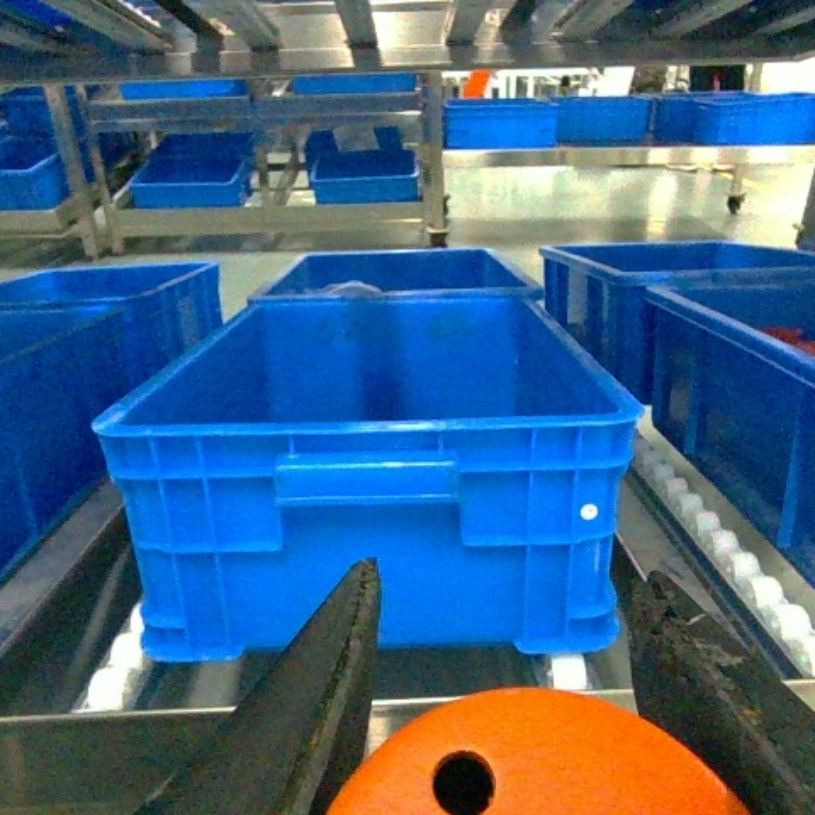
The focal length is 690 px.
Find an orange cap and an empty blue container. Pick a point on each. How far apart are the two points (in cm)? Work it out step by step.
Orange cap: at (545, 770), depth ≈ 6.2 cm
Empty blue container: at (377, 511), depth ≈ 40.3 cm
Difference in the image plane ≈ 4.2 cm
Depth difference = 40.3 - 6.2 = 34.1 cm
Distance = √(difference in the image plane² + depth difference²) = √(4.2² + 34.1²) = 34.4 cm
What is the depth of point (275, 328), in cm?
78.8
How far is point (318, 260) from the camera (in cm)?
116.6
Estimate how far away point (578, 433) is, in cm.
38.7
